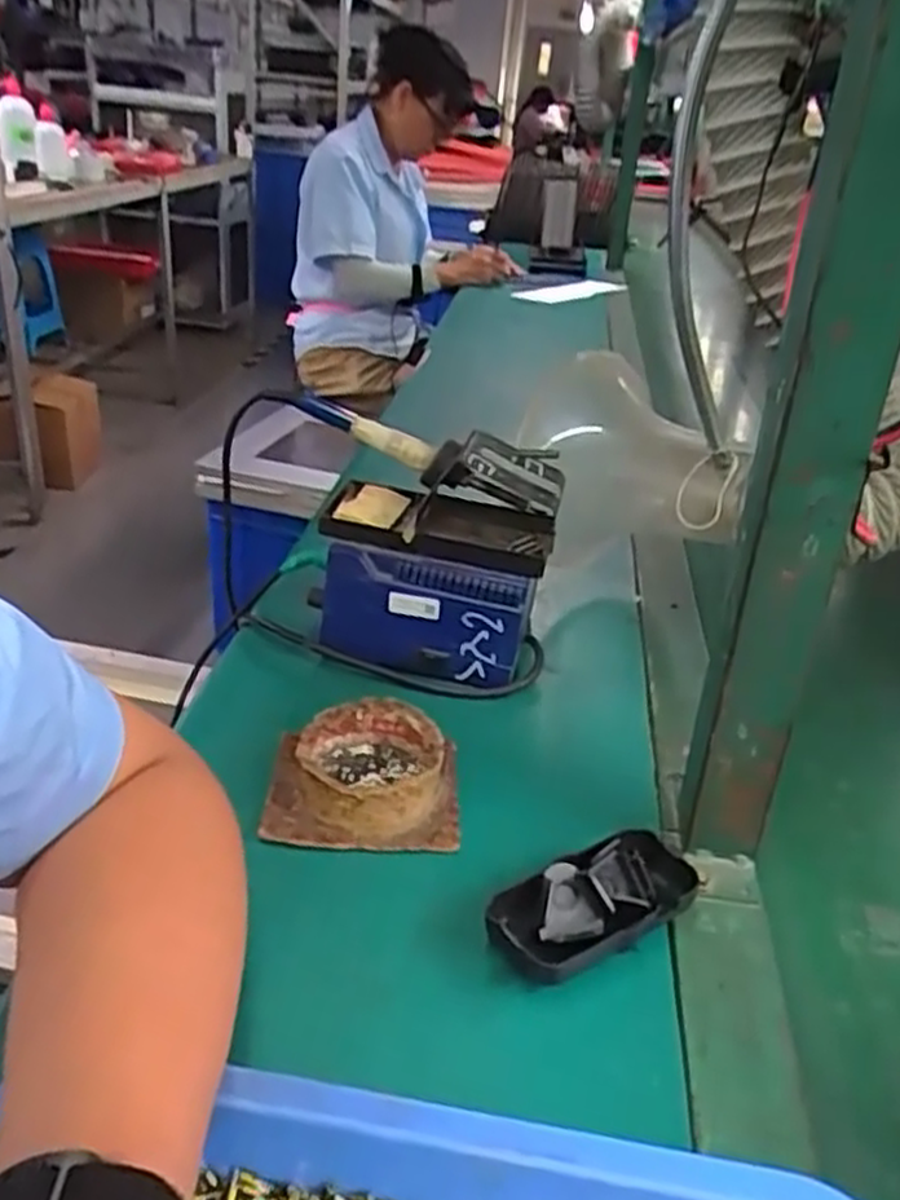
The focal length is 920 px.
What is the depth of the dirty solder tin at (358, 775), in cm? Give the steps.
Edges: (257, 826), (459, 826)
Actual size ≈ 11.8 cm
Size in pixels = 459 − 257 = 202 px
Depth = focal length × actual size ÷ size in pixels = 920 × 11.8 ÷ 202 = 53.7 cm
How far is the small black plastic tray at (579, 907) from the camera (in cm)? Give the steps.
Edges: (502, 955), (683, 859)
Actual size ≈ 10.4 cm
Size in pixels = √((683 − 502)² + (955 − 859)²) = 205 px
Depth = focal length × actual size ÷ size in pixels = 920 × 10.4 ÷ 205 = 46.7 cm
